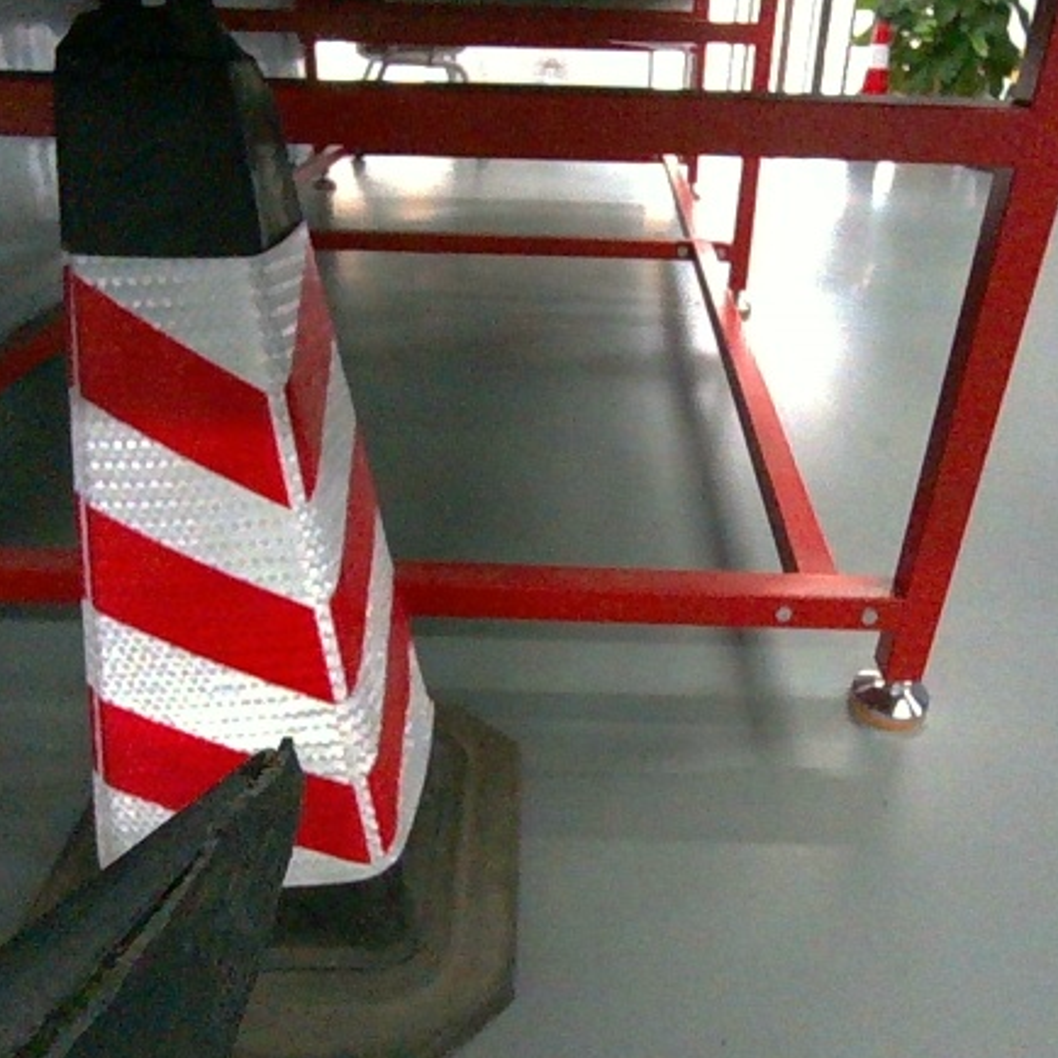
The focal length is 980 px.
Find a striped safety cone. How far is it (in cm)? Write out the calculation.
Pixel: (244, 613)
Edge pixels: (74, 429), (351, 412)
Apparent size = sqrt((351 - 74)^2 + (429 - 412)^2) = 278 px
Real size: about 16.2 cm
Distance from the camera = focal length * real size / apparent size = 980 * 16.2 / 278 = 57.1 cm
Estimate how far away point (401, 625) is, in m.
0.73
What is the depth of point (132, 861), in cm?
8.1
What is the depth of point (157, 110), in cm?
47.4
